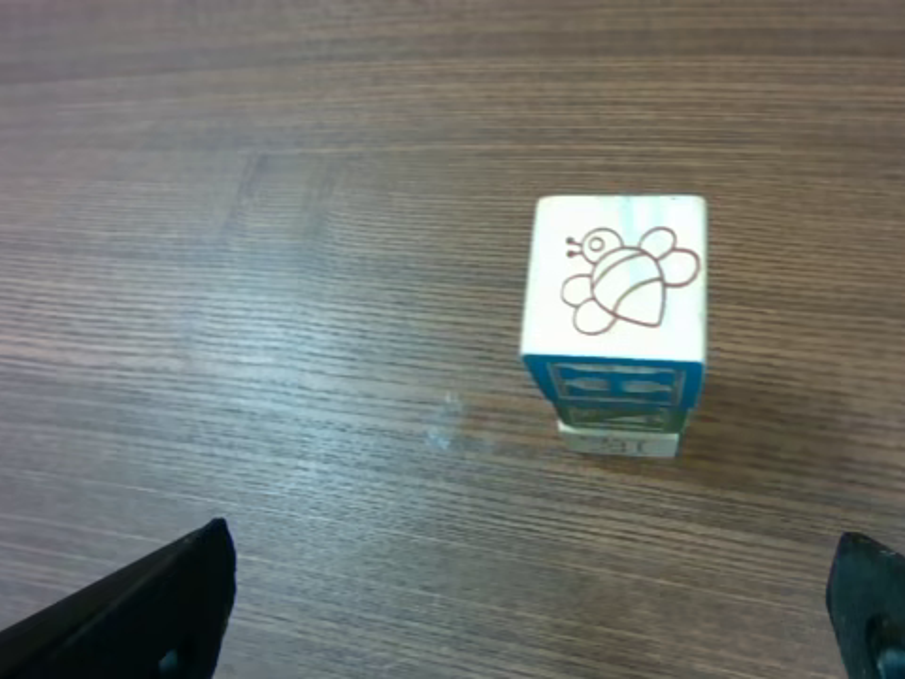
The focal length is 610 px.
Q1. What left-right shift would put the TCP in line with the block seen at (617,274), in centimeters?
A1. 1.4 cm to the right.

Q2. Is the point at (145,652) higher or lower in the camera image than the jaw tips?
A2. Lower.

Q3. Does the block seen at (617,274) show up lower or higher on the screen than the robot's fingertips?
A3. Higher.

